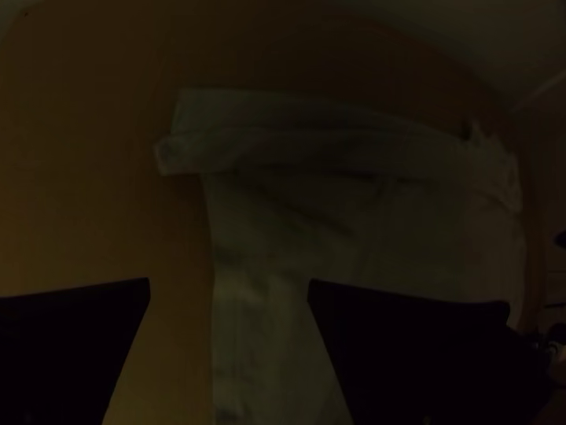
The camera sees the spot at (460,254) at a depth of 12 in.
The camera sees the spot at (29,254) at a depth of 6 in.
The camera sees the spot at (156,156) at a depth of 7 in.
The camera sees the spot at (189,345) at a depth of 7 in.
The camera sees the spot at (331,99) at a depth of 11 in.
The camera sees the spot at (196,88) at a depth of 9 in.
